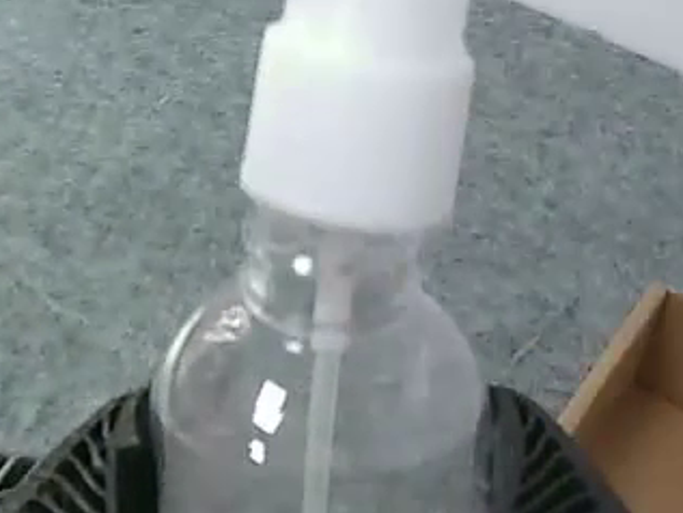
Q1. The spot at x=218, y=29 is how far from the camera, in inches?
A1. The range from the camera to the spot at x=218, y=29 is 18.1in.

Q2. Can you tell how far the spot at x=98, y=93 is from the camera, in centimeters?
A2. Relative to the camera, the spot at x=98, y=93 sits at a depth of 43.0cm.

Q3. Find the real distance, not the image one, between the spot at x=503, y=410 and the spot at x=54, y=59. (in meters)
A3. The straight-line distance between the spot at x=503, y=410 and the spot at x=54, y=59 is 0.372m.

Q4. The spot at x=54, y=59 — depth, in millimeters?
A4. Seen from the camera, the spot at x=54, y=59 lies at a depth of 443mm.

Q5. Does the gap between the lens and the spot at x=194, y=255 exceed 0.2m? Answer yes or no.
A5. Yes.

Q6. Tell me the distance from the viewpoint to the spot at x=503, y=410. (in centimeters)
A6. From where the picture was taken, the spot at x=503, y=410 is about 12.1cm away.

